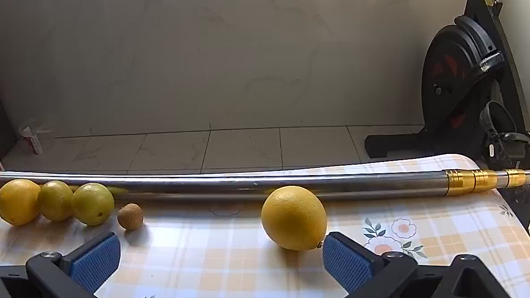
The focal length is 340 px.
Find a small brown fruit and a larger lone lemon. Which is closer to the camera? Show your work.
Small brown fruit: at (129, 215), depth ≈ 33.2 cm
Larger lone lemon: at (293, 217), depth ≈ 27.4 cm
Comparison: 27.4 < 33.2
Closer to the camera: larger lone lemon
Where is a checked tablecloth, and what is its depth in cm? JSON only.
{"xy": [213, 273], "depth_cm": 28.5}
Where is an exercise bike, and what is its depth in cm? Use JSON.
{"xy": [460, 80], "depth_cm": 82.6}
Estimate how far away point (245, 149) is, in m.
1.33
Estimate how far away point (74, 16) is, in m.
1.24
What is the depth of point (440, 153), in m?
0.99
